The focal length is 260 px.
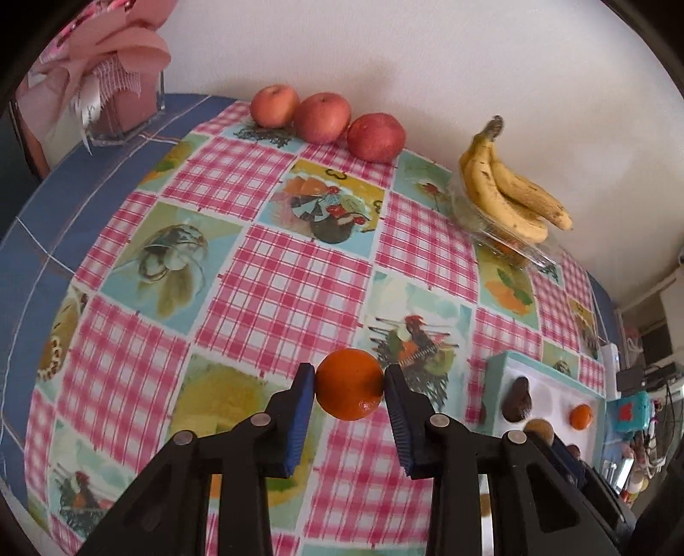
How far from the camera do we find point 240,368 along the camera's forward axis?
180mm

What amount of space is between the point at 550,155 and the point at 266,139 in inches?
17.19

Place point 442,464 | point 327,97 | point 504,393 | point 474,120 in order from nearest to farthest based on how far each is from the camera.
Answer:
point 442,464
point 504,393
point 327,97
point 474,120

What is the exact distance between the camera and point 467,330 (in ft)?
0.804

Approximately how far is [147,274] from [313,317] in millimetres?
156

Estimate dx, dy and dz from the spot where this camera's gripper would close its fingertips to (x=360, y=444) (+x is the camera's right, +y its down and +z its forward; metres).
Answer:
(0.011, 0.075, 0.049)

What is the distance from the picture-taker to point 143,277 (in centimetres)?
18.1

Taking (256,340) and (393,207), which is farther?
(393,207)

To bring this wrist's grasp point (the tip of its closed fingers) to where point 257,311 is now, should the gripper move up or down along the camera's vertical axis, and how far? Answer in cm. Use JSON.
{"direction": "up", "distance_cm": 2.6}

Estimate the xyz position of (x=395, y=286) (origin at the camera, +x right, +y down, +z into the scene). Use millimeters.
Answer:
(45, -14, 241)

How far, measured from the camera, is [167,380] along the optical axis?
159 mm

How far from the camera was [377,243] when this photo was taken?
0.255 metres

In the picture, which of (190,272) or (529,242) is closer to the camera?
(190,272)

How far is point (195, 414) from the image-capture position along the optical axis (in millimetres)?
156

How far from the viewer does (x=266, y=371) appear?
184mm

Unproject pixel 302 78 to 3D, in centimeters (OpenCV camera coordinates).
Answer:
(-6.7, -34.2, 29.2)

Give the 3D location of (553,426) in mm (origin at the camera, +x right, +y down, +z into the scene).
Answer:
(263, 159, 227)

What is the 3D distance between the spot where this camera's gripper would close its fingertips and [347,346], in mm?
80

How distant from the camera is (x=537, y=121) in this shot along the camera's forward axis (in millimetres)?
245

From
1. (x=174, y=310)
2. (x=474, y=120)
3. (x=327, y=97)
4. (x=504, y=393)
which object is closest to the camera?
(x=174, y=310)

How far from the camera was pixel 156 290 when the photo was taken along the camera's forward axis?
182mm

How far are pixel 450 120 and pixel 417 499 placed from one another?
1.531 ft

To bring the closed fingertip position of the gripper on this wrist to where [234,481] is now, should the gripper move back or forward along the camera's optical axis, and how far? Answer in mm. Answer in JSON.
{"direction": "back", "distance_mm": 83}

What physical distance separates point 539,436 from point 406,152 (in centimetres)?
39.8

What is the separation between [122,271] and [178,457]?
215 mm

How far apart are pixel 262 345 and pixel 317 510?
0.136 metres

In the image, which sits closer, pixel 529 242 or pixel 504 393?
pixel 504 393
